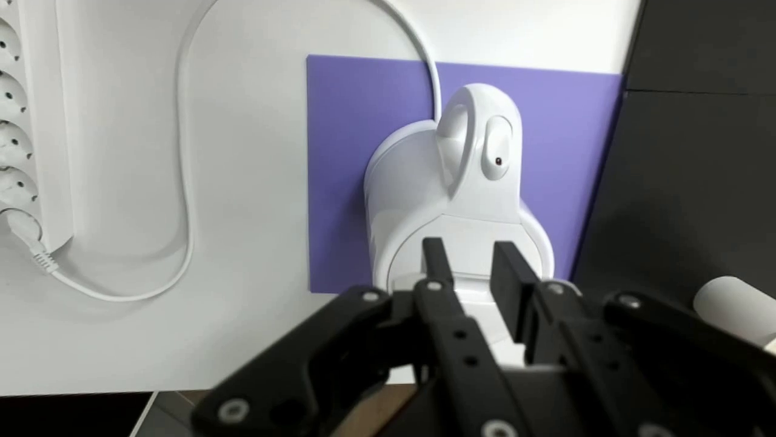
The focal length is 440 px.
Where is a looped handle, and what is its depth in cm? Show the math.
Position in the image: (485, 99)
Edge pixels: (479, 84), (479, 219)
Apparent span = 219 − 84 = 135 px
Real span ≈ 9.1 cm
Depth = focal length × real span ÷ apparent span = 440 × 9.1 ÷ 135 = 29.7 cm
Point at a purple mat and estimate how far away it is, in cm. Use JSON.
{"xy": [342, 121], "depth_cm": 42.5}
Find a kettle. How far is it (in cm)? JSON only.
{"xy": [479, 206], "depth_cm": 27.2}
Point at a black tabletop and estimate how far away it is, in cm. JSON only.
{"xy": [685, 194], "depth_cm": 47.1}
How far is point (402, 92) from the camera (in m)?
0.415
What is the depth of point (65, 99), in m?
0.408
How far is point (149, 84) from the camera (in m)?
0.405
